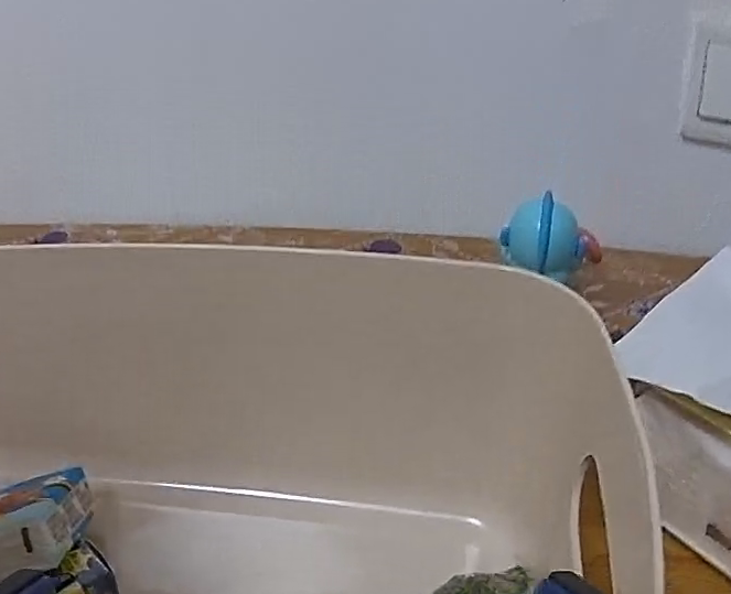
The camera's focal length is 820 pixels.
Report the depth value at the point at <513, 471>. Give it in centimeters. Leave out the unit.
31.7

Depth of the point at <428, 135> from the viewer in centimeters? Leave out the unit.
56.3

Please report the distance between the lens and the point at <533, 371>. Give it in centimeters. Leave out the unit.
29.7

Is it the point at <24, 101> or the point at <223, 325> that's closer to the camera?
point at <223, 325>

Tell me how far into the scene the point at <64, 119> sits, measured from the camera. Give it in centimeters. Leave out the unit.
58.1

What is the distance between the camera and the point at <162, 201> in centimeters? Leave out the unit.
60.7

How far does the point at <513, 471> sit from the point at <428, 135> in centimeters? Leave out the unit.
30.6

What is the Euclidean distance between the point at <24, 101> and the point at <64, 119> in centimeters? Leave out the unit.
3.6

